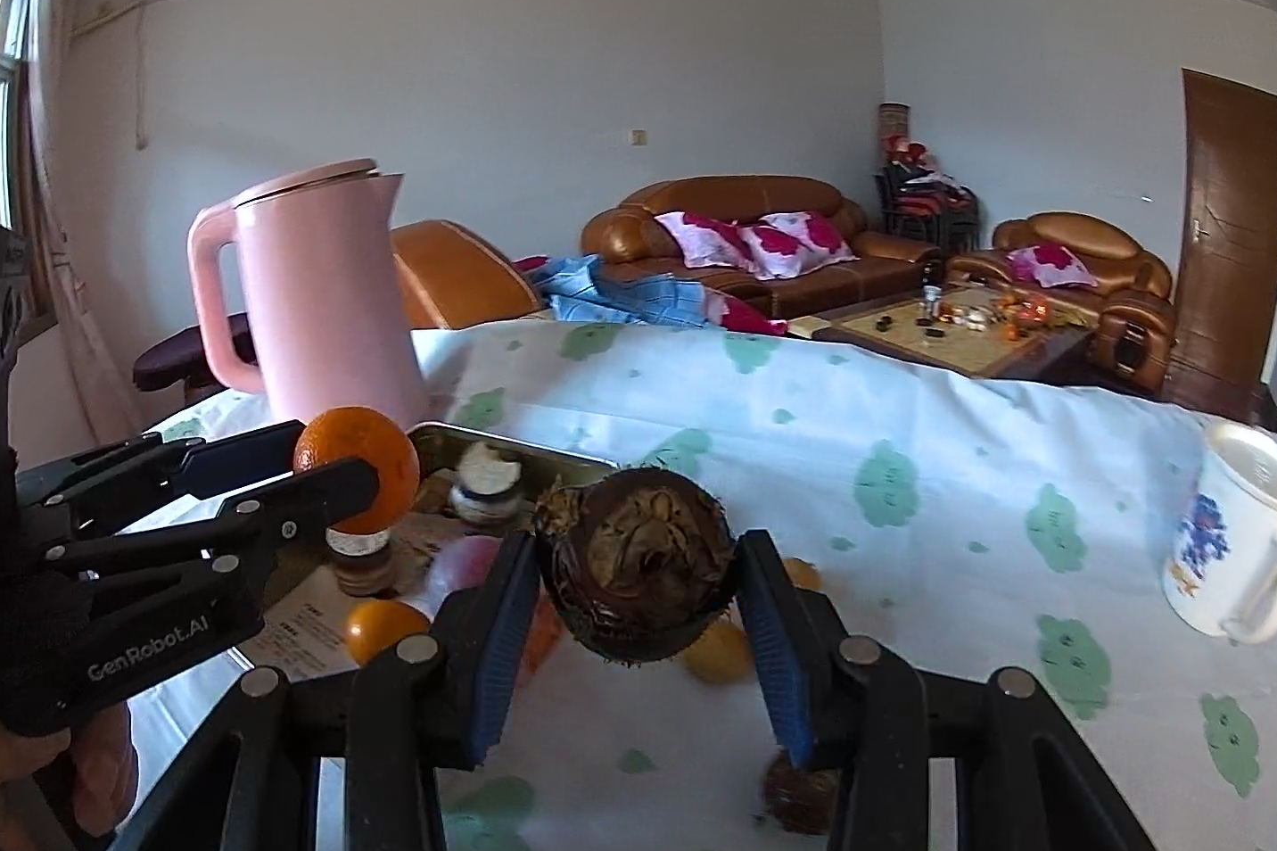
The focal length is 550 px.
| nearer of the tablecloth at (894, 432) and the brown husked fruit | brown husked fruit |
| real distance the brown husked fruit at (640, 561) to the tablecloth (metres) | 0.293 |
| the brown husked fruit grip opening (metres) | 0.040 |
